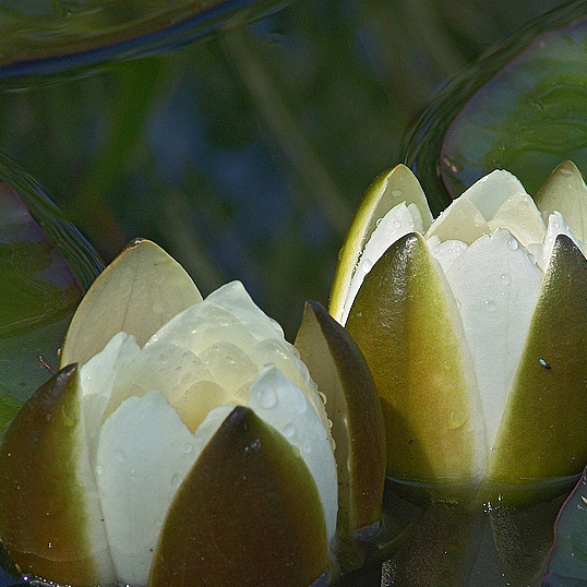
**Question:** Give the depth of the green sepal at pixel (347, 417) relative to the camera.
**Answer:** Approximately 26 cm.

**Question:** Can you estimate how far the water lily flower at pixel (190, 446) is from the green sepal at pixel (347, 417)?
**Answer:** Approximately 3 cm.

